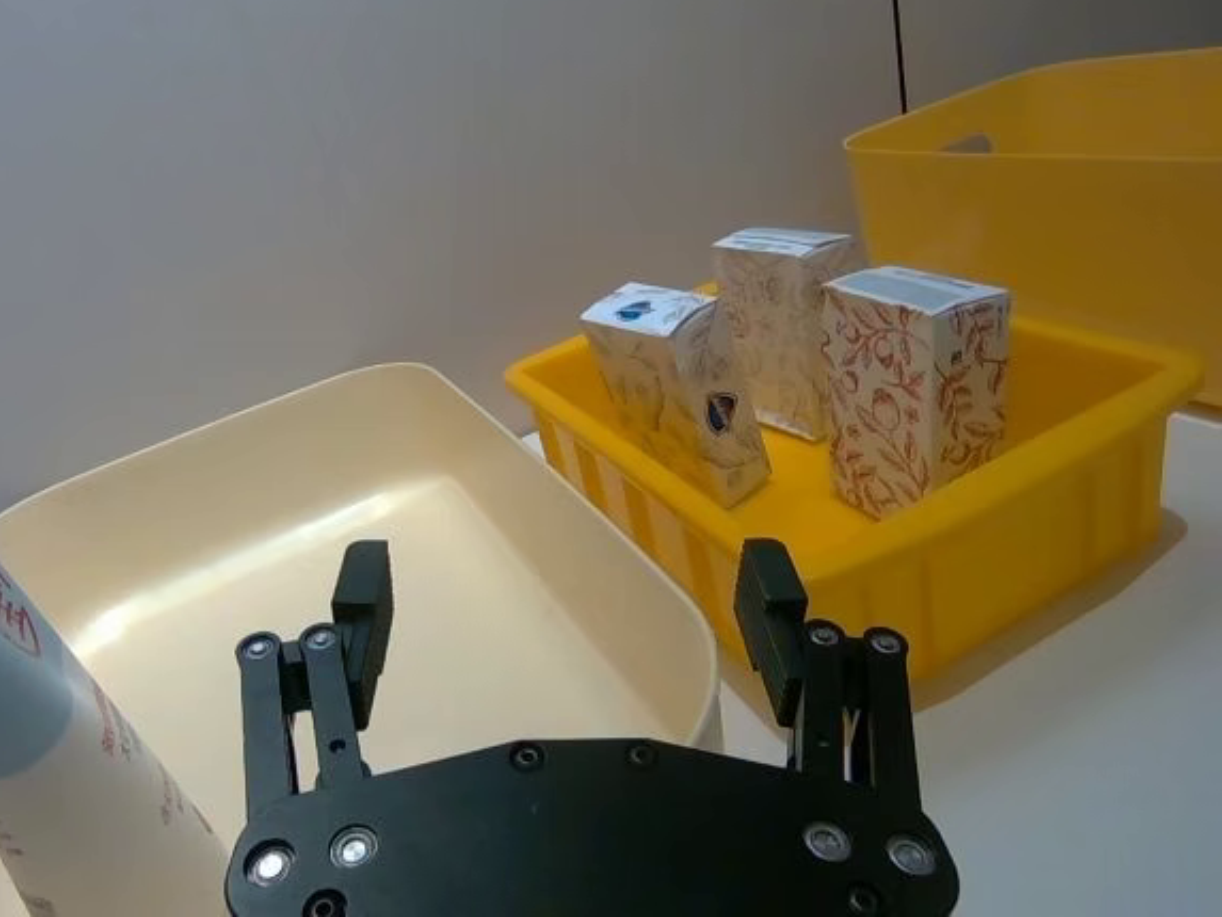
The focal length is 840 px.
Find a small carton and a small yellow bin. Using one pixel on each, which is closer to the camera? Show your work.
Small carton: pixel (915, 342), depth ≈ 30.4 cm
Small yellow bin: pixel (1063, 182), depth ≈ 37.6 cm
Comparison: 30.4 < 37.6
Closer: small carton
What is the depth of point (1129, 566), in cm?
30.2
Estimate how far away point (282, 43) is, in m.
0.414
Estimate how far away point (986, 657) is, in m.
0.284
